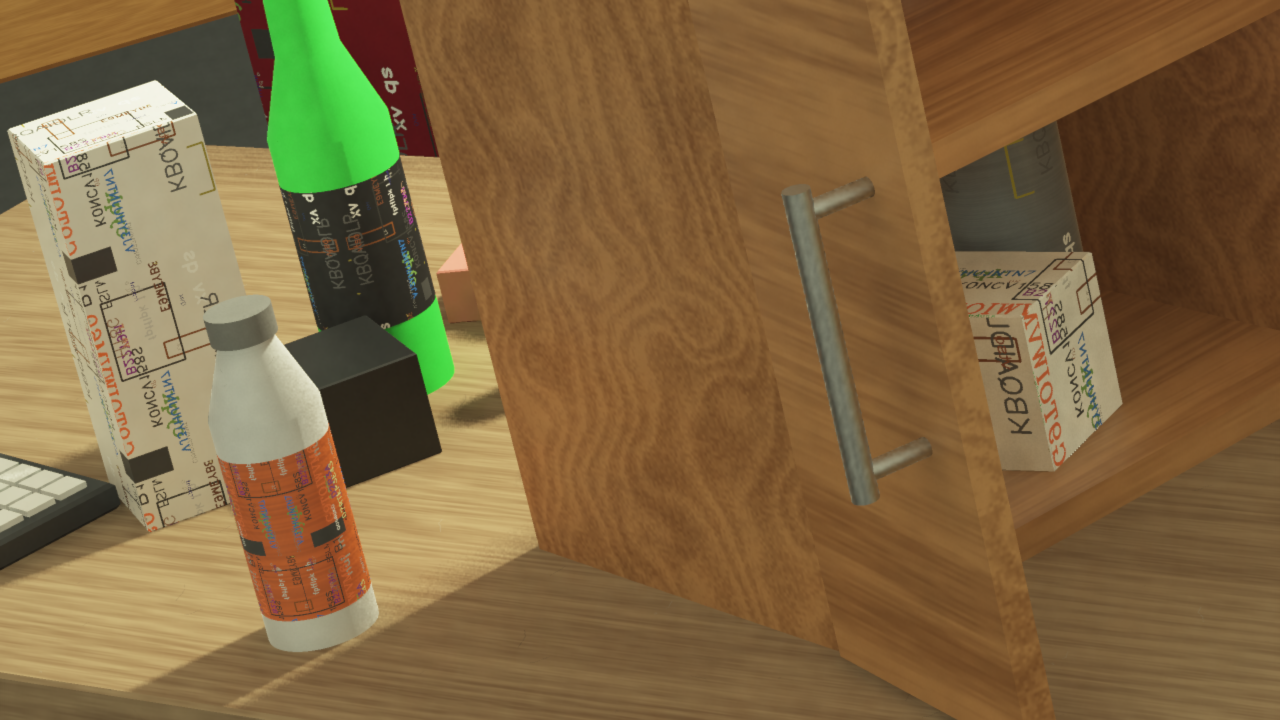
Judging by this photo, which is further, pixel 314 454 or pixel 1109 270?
pixel 1109 270

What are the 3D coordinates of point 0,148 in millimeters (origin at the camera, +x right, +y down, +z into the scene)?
(-785, -260, 6000)

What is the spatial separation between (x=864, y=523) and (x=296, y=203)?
20.02 inches

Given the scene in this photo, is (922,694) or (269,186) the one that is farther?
(269,186)

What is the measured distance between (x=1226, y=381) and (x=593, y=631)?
0.301 metres

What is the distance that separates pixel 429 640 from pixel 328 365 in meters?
0.228

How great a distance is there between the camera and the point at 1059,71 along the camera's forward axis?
2.028 metres

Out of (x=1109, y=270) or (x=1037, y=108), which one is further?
(x=1109, y=270)

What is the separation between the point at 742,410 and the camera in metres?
1.996

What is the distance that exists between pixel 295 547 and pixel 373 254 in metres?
0.273

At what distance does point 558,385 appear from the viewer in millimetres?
2107

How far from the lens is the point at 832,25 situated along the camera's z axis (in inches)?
70.64

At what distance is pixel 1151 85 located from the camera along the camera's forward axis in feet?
7.155

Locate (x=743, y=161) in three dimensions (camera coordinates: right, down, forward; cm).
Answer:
(4.0, -7.7, 190.5)

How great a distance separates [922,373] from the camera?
1.836 metres

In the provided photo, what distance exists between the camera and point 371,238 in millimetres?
2348

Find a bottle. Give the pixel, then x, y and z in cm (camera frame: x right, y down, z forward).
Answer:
(284, 484), at (-15.3, 5.4, 210.2)

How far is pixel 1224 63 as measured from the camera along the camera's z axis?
2134 millimetres
